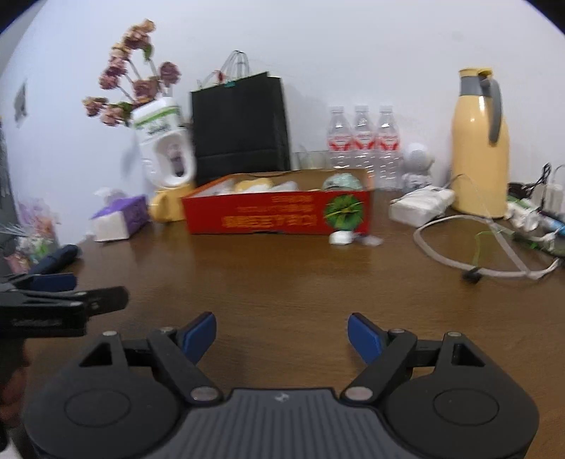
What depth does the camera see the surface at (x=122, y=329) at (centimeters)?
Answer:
about 23.5 cm
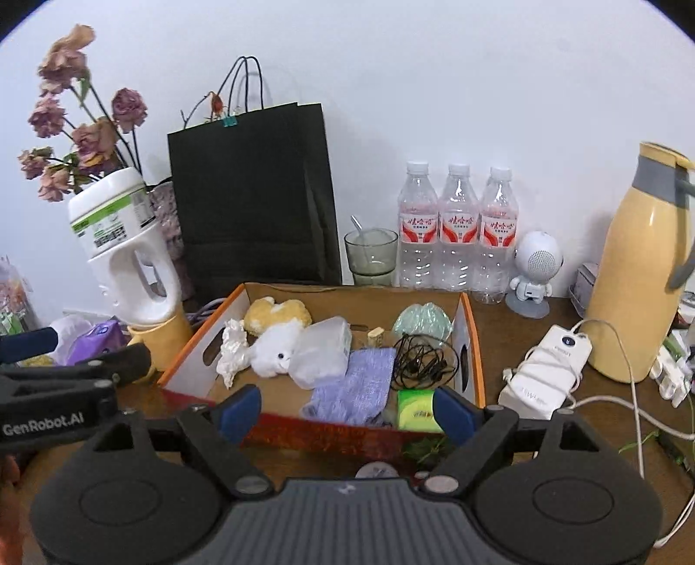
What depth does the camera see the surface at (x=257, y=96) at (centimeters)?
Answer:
about 43.6 cm
